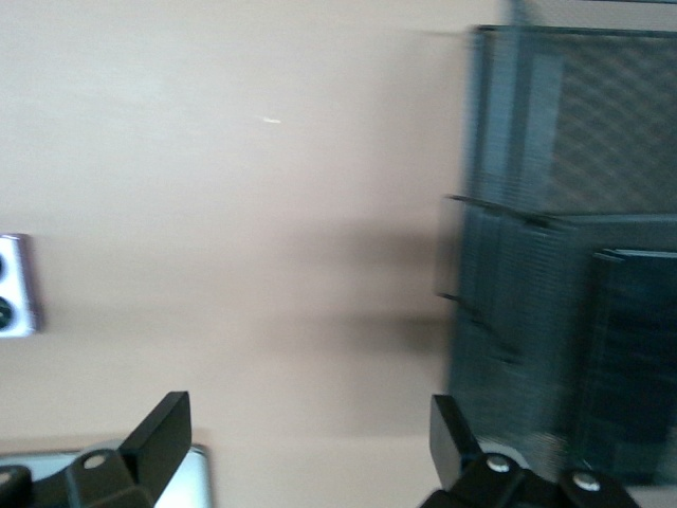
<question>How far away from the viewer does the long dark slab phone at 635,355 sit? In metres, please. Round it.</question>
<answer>0.23 metres</answer>
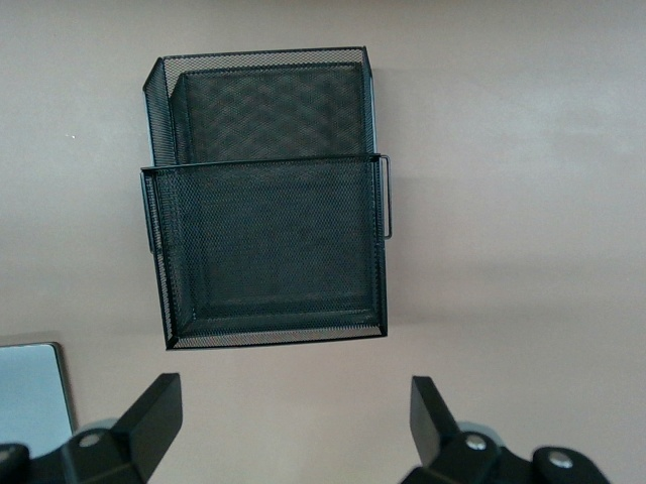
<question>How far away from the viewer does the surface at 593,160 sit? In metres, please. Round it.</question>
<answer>0.56 metres</answer>
